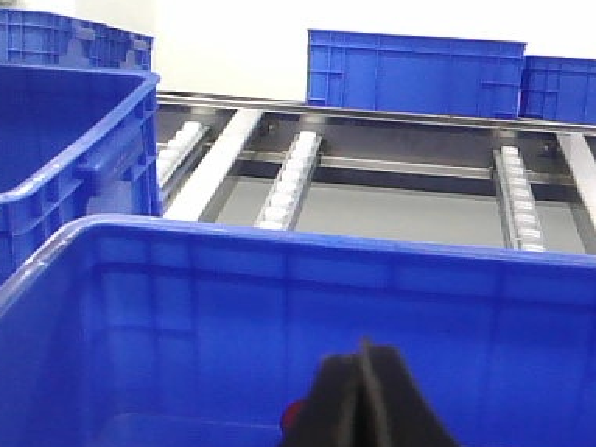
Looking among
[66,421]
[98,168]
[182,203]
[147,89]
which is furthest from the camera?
[182,203]

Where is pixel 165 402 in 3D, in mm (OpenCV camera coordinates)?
(-94, 128, 561)

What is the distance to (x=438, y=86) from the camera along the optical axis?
1.415 metres

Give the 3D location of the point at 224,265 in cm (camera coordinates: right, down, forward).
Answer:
(-4.7, 2.7, 50.3)

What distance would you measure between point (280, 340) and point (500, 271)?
155 mm

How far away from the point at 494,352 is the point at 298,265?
0.141 metres

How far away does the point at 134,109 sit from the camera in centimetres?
72.7

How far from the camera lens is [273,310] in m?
0.511

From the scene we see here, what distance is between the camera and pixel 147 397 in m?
0.562

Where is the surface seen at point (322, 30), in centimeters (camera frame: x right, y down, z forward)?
(4.6, -36.0, 141.2)

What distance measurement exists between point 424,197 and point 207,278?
24.28 inches

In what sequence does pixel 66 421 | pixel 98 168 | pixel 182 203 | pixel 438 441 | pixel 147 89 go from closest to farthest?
pixel 438 441
pixel 66 421
pixel 98 168
pixel 147 89
pixel 182 203

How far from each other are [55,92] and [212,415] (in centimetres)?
42.2

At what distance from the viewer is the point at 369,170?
111.0cm

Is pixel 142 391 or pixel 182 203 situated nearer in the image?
pixel 142 391

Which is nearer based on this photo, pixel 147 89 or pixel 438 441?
pixel 438 441

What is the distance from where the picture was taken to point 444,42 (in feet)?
4.550

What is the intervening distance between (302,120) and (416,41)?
392 mm

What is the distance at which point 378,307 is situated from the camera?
496mm

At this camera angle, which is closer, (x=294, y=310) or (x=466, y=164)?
(x=294, y=310)

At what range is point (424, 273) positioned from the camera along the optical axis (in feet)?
1.572

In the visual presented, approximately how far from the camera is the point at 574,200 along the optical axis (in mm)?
946

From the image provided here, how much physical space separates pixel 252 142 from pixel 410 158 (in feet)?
0.760
